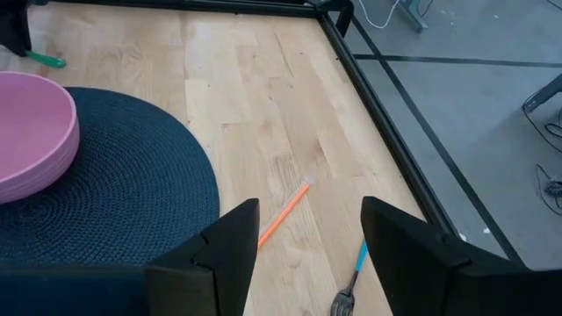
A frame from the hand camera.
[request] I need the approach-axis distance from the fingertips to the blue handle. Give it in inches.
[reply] Around 7 inches forward.
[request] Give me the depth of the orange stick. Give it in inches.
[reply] About 15 inches from the camera.
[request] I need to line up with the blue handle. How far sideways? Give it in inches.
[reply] Roughly 3 inches right.
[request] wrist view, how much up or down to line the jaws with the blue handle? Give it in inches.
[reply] Moving 7 inches down aligns it.
